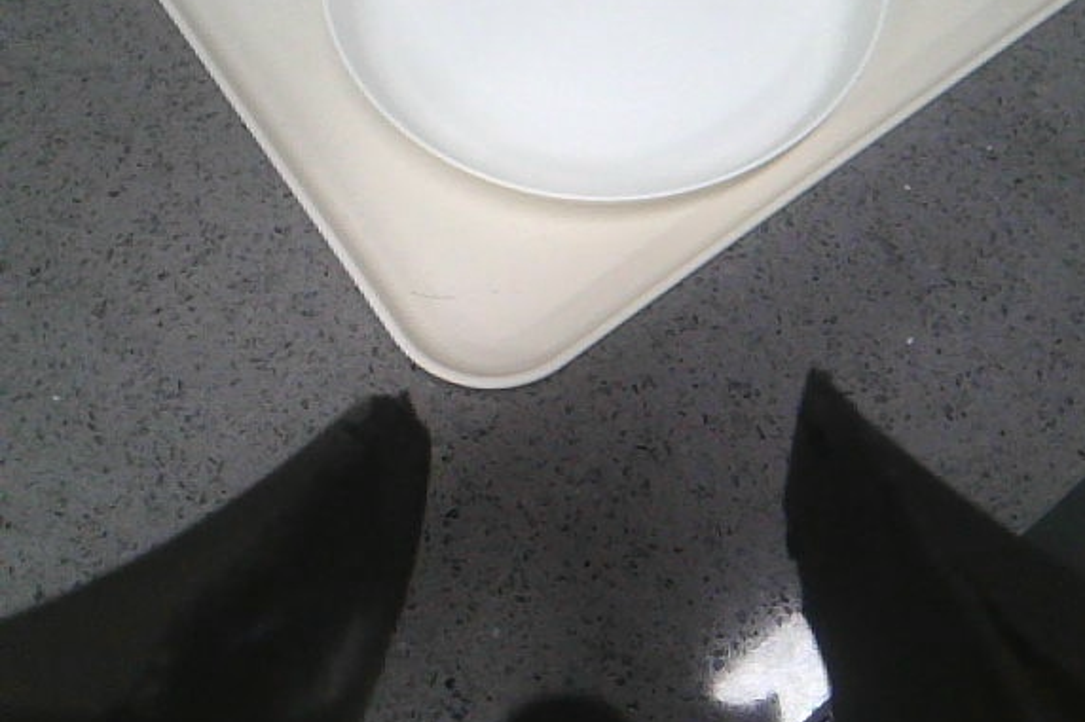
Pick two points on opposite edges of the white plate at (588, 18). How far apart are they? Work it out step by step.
Real size ≈ 17.7 cm
Edges: (329, 19), (881, 19)
Size in the image = 881 - 329 = 552 px
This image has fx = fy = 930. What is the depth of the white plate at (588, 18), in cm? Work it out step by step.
Depth = focal length · real size / size in the image = 930 · 17.7 / 552 = 29.8 cm
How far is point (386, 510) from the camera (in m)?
0.104
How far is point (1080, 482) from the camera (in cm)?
25.9
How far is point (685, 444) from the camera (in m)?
0.262
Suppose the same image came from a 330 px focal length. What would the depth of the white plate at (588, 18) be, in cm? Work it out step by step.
Depth = focal length · real size / size in the image = 330 · 17.7 / 552 = 10.6 cm
